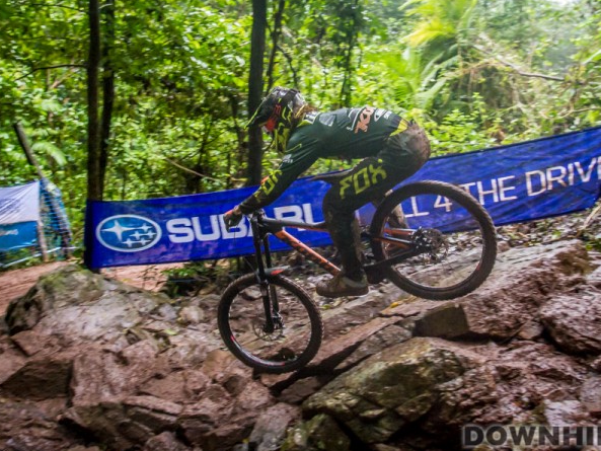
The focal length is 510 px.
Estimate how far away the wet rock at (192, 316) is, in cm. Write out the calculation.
Opposite edges: (177, 314), (204, 314)
True span ≈ 29.5 cm
Apparent span = 204 - 177 = 27 px
Distance = focal length * true span / apparent span = 510 * 29.5 / 27 = 557.2 cm
